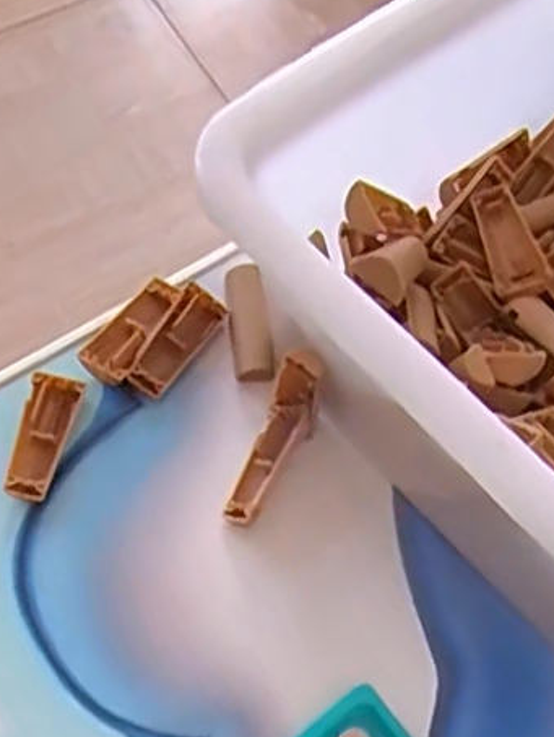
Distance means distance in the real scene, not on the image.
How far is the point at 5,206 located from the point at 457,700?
0.987m

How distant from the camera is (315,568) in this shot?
33.4 centimetres

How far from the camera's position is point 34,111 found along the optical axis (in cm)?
119.1

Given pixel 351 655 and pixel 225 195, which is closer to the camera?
pixel 225 195

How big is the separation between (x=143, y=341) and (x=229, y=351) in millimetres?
36

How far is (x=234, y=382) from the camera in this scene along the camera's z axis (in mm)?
369

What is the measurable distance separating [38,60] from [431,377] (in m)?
1.062

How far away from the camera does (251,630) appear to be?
0.321m

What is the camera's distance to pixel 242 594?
0.328 meters

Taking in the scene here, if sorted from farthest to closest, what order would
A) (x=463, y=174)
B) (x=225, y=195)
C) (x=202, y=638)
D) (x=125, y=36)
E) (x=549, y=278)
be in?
(x=125, y=36), (x=463, y=174), (x=549, y=278), (x=202, y=638), (x=225, y=195)

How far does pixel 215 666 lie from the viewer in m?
0.315

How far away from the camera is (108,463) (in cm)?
35.1

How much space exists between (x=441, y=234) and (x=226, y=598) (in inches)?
6.69

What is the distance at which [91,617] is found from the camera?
0.321 meters

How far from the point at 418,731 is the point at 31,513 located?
0.161 meters

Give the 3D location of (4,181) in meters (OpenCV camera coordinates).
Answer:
(-0.344, -0.235, 1.168)

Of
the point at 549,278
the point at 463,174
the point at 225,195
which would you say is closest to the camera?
the point at 225,195

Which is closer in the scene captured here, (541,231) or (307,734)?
(307,734)

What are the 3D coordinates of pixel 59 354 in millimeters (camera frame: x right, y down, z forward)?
(-88, -5, 369)

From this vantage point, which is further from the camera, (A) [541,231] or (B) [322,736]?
(A) [541,231]

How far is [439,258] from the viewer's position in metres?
0.373

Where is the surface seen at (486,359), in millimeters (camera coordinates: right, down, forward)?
(69, -3, 304)
